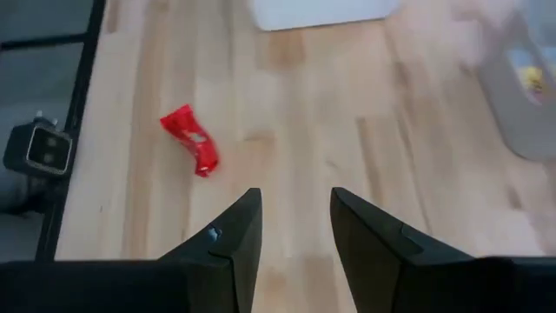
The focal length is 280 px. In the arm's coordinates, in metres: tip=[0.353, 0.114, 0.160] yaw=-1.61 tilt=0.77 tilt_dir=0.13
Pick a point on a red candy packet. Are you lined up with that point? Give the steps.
Red candy packet: at (180, 124)
Spot straight below the gripper: (318, 244)
Offset right in the picture ≈ -0.137 m
Offset up in the picture ≈ 0.120 m
Picture right, in the arm's axes = (cos(yaw), sin(yaw)) = (cos(-1.61), sin(-1.61)) = (-0.039, -0.999)
Picture up, in the arm's axes = (-sin(yaw), cos(yaw)) = (0.999, -0.039)
Move = offset right × picture right + offset up × picture up = -0.137 × (-0.039, -0.999) + 0.120 × (0.999, -0.039) = (0.125, 0.132) m
New position = tip + move = (0.353, 0.114) + (0.125, 0.132) = (0.478, 0.246) m
Distance to move = √(0.125² + 0.132²) = 0.182 m
Lined up (within 0.02 m)? 0.182 ≥ 0.02, so no
